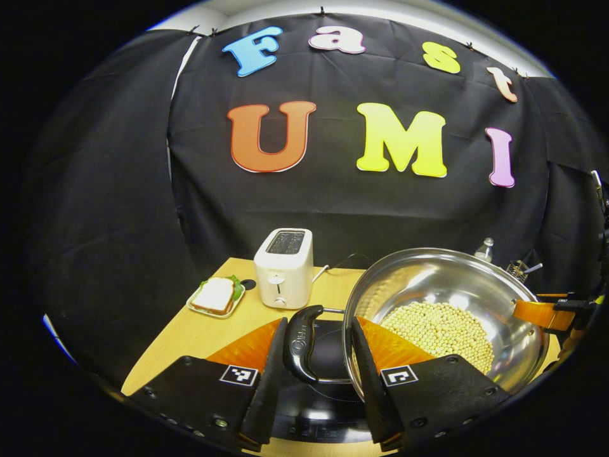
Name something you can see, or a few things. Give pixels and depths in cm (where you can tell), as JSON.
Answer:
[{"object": "black induction cooktop", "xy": [321, 406]}, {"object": "sandwich", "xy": [216, 297], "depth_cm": 43.4}, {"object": "steel pot", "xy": [441, 279], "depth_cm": 21.3}, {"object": "white toaster", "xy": [284, 267], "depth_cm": 40.6}, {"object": "black side handle", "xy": [301, 348], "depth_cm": 10.3}]

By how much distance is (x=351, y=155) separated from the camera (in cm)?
61.6

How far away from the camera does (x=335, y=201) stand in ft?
2.165

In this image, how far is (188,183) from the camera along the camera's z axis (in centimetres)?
64.2

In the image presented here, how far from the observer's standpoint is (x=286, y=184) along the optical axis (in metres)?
0.653

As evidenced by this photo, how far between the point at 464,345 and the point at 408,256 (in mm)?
149

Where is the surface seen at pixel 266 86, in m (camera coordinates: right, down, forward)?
(-0.152, -0.572, 0.547)

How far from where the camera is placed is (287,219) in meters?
0.685

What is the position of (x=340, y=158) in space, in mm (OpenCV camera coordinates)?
(115, -262, 622)

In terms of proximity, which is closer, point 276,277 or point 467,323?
point 467,323

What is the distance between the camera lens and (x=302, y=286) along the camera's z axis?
0.438 m

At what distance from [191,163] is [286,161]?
349 mm

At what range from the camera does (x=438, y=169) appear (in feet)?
1.904

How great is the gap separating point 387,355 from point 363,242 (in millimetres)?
633

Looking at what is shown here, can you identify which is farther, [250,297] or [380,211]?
[380,211]

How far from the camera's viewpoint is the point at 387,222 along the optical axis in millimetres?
655

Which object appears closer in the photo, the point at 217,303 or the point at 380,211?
the point at 217,303

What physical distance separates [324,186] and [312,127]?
0.234 meters
